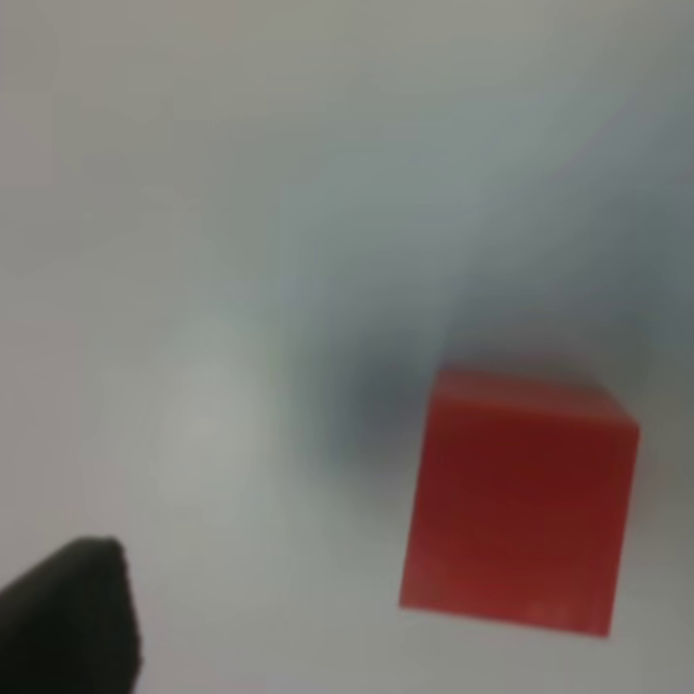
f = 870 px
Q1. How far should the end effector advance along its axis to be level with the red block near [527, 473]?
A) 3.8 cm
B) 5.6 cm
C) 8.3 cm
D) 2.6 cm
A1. A) 3.8 cm

